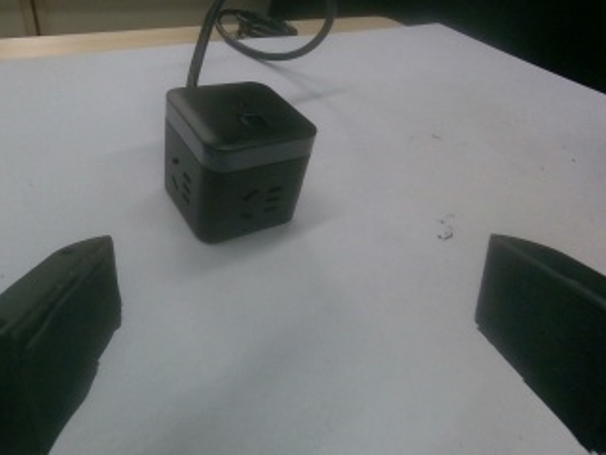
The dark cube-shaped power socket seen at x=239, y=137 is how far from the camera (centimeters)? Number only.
18.1
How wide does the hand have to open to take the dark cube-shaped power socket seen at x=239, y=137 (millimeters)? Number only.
73
